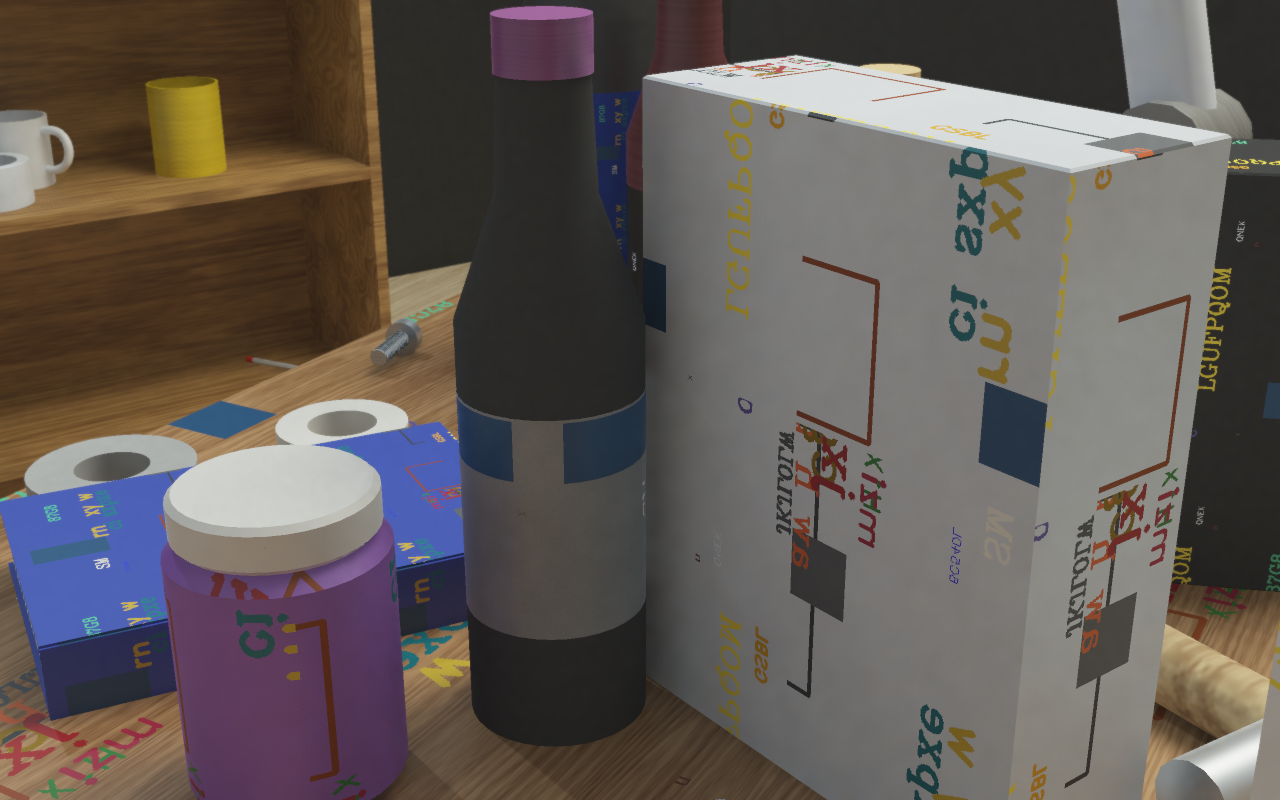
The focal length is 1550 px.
depth from camera for the jar at x=285, y=626
No need to be exact.
Answer: roughly 44cm
camera distance: the bolt at x=397, y=341 less than the box at x=918, y=422? Yes or no?
Answer: no
Need depth of the bottle at x=551, y=410 from the camera. No need to be exact.
Answer: roughly 47cm
Who is nearer to the camera, point x=1191, y=613 or point x=281, y=776?
Answer: point x=281, y=776
